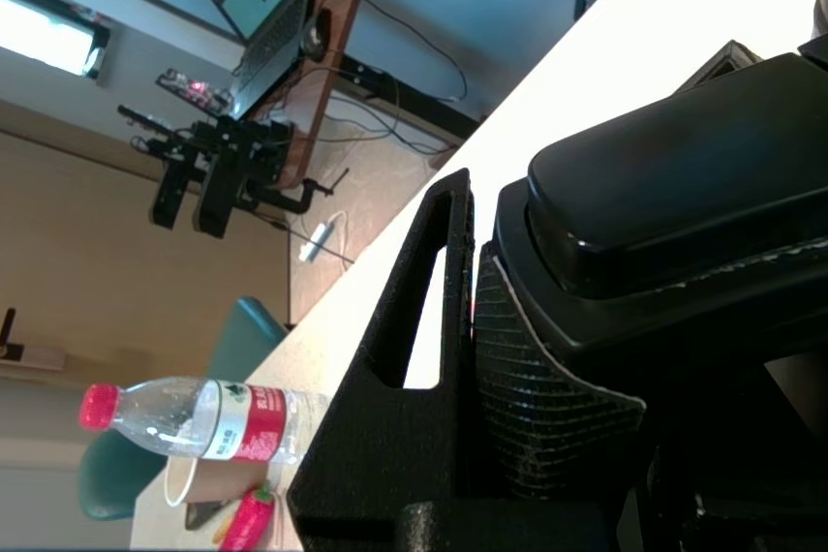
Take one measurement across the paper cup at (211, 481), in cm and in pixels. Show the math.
Real size ≈ 10.0 cm
Edge pixels: (164, 481), (261, 481)
Size in pixels = 261 - 164 = 97 px
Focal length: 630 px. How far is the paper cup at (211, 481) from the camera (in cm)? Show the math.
Depth = focal length * real size / size in pixels = 630 * 10.0 / 97 = 64.9 cm
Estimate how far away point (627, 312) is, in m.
0.066
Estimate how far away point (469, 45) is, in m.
1.868
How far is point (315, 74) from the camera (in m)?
1.116
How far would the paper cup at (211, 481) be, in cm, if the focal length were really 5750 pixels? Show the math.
Depth = focal length * real size / size in pixels = 5750 * 10.0 / 97 = 592.8 cm
